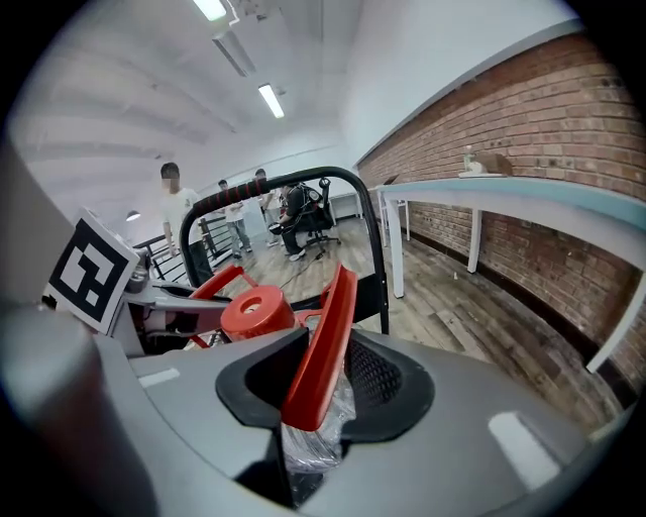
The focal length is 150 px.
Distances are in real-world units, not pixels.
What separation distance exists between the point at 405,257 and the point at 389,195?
0.98m

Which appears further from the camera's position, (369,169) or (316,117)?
(316,117)

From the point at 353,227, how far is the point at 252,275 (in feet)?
7.27

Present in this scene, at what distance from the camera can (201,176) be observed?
3.72m

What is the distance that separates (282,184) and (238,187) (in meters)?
0.10

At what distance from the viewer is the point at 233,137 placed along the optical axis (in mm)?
3440

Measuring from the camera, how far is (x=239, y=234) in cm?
305.3

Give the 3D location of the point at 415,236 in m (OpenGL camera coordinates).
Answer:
(1.222, 0.250, -1.881)

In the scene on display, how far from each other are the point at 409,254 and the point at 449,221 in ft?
1.76

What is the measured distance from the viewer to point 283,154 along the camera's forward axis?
3763 millimetres

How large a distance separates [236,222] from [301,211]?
1.73m

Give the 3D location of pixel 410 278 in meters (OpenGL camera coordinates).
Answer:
(0.712, -0.193, -1.171)

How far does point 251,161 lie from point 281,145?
3.139 ft

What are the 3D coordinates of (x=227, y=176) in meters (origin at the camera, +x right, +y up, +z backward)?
(-2.952, 2.391, -3.837)

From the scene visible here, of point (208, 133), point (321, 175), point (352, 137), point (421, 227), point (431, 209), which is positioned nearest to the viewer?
point (321, 175)

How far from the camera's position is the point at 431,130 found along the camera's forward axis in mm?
995

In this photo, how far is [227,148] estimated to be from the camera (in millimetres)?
3542

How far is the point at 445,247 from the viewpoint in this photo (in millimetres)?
1315

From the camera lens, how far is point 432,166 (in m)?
1.18

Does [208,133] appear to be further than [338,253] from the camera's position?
Yes

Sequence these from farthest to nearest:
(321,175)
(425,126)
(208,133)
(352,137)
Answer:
(208,133)
(352,137)
(425,126)
(321,175)

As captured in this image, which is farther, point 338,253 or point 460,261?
point 338,253

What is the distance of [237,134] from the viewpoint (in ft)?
11.21
